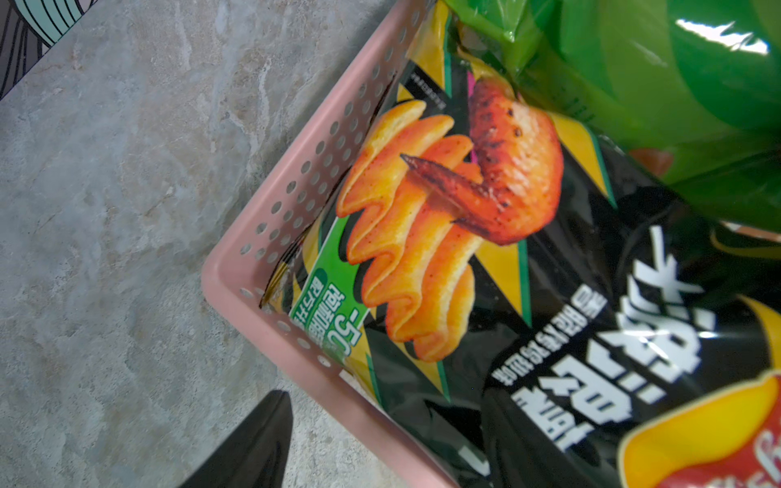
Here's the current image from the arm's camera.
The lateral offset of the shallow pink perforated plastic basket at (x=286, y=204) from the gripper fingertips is 6 centimetres to the left.
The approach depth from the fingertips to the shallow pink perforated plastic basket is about 10 centimetres.
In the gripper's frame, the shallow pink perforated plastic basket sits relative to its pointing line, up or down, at 3 centimetres up.
